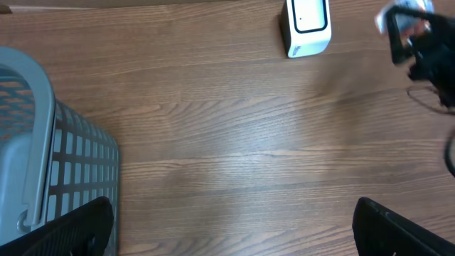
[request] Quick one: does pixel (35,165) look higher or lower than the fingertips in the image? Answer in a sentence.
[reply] Pixel (35,165) is higher in the image.
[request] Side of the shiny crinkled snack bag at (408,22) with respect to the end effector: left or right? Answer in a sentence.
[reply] The shiny crinkled snack bag at (408,22) lies to the gripper's right.
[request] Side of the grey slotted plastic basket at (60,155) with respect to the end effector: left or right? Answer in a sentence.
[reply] The grey slotted plastic basket at (60,155) lies to the gripper's left.
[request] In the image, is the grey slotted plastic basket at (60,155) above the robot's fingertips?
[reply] Yes.
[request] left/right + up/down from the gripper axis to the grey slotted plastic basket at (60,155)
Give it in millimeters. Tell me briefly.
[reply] Shift 189 millimeters to the left and 69 millimeters down.
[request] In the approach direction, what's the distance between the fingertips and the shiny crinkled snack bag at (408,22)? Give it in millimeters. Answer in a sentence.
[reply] The approach-axis offset between the TCP and the shiny crinkled snack bag at (408,22) is 264 millimeters.
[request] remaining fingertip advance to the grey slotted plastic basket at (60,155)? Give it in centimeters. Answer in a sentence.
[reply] The gripper's remaining advance to be level with the grey slotted plastic basket at (60,155) is 14.8 centimeters.
